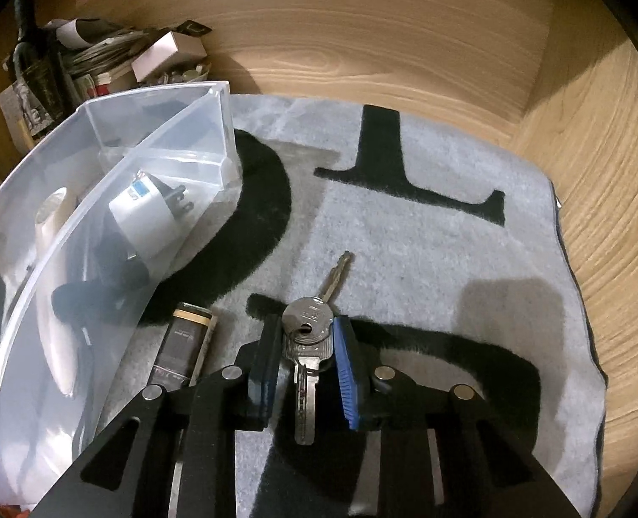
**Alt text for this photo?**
A black two-fingered gripper reaches over a grey cloth with black lettering, beside a clear plastic bin.

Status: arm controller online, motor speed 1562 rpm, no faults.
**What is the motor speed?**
The motor speed is 1562 rpm.

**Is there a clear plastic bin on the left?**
Yes, a clear plastic bin is on the left.

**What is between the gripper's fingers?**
Metal keys

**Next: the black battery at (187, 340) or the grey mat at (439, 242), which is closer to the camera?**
The black battery.

